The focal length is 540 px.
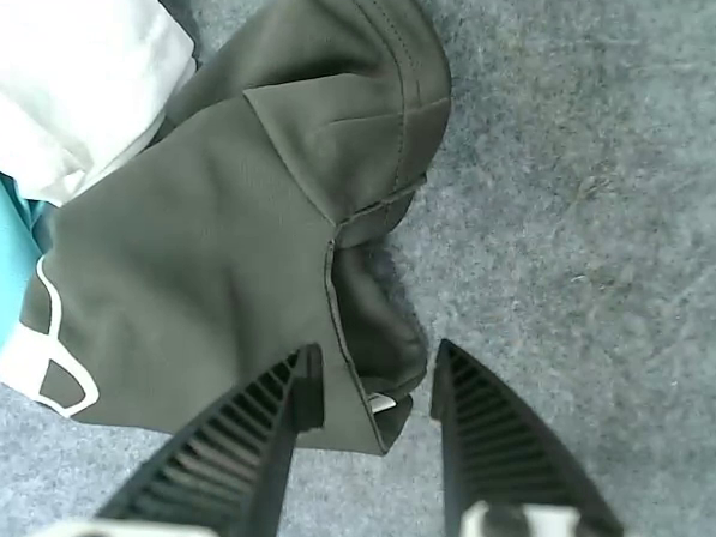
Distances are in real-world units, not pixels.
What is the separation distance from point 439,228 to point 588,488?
154 mm

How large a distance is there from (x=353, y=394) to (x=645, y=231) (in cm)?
14.1

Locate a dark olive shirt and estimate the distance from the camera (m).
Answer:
[212,260], 0.172 m

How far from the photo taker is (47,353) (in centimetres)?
16.8

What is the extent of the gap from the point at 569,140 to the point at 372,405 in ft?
0.431

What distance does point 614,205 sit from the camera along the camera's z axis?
0.735 ft

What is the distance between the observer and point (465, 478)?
0.086m

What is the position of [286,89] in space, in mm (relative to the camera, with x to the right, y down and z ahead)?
(-24, -60, 183)

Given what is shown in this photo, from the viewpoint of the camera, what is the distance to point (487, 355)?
23.8 cm

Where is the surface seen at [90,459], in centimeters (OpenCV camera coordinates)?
(-12.7, 9.1, 25.6)

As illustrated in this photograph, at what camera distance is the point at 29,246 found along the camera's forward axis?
0.675ft

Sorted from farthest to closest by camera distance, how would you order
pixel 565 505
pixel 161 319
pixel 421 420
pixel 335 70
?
pixel 421 420 → pixel 335 70 → pixel 161 319 → pixel 565 505

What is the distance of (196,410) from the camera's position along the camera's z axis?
0.178 meters

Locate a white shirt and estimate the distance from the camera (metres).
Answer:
[55, 82], 0.186 metres

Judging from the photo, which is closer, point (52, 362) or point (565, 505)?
point (565, 505)

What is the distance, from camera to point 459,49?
0.704 feet

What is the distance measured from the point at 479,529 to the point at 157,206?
0.131 meters

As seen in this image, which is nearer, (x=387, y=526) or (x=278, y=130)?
(x=278, y=130)

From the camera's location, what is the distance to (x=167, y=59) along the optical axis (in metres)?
0.197
